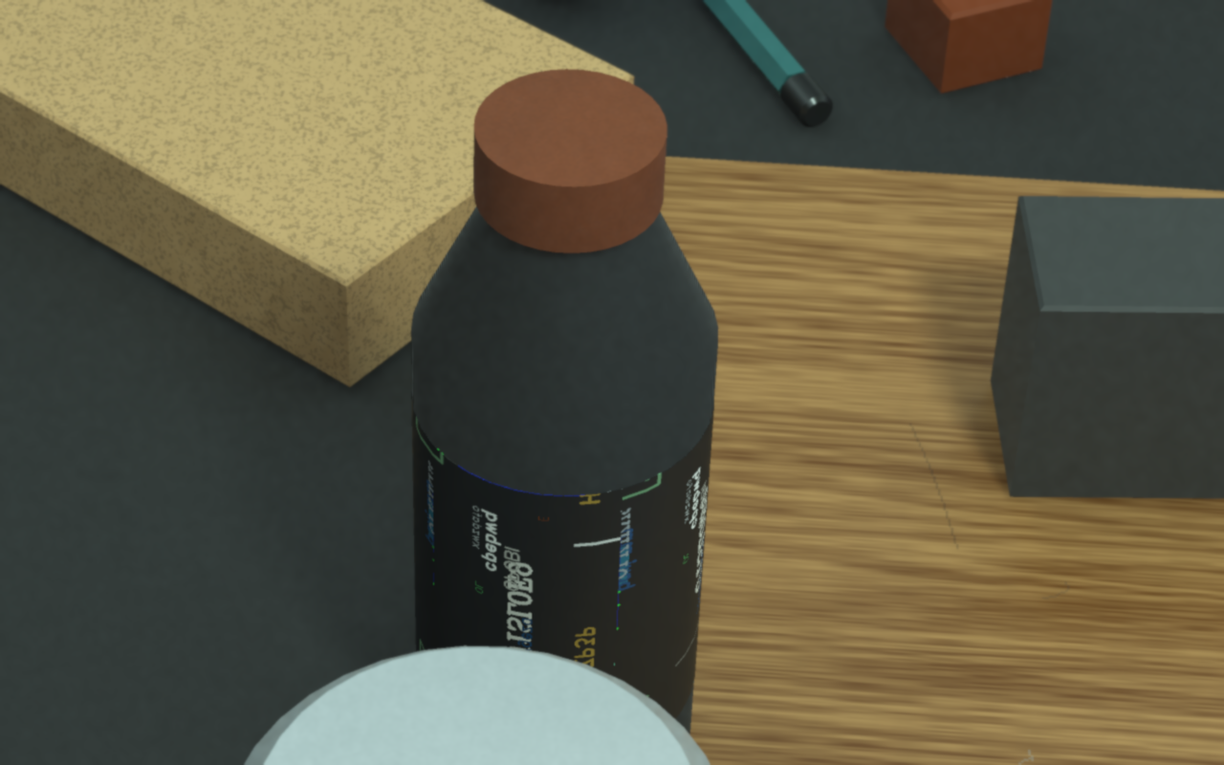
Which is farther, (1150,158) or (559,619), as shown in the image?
(1150,158)

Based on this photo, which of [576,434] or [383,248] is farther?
[383,248]

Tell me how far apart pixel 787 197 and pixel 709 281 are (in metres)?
0.04

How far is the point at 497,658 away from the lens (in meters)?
0.41

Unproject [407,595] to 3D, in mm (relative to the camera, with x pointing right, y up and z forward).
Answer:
(-39, -41, 592)

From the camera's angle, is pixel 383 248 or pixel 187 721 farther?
pixel 383 248

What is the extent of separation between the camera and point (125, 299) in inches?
25.77

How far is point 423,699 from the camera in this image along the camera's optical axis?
1.343ft

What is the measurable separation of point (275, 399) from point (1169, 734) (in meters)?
0.19

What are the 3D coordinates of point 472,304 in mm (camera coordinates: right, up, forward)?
(-22, 12, 486)

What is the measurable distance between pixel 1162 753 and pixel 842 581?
0.07m

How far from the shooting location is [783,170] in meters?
0.69

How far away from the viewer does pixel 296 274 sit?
623 millimetres

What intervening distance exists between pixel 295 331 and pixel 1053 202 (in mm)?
157

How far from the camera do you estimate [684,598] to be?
20.77 inches

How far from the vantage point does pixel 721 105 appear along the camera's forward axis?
0.71 m

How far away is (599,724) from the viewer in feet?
1.33

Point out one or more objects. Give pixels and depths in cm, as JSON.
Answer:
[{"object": "bottle", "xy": [565, 397], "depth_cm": 48.4}]
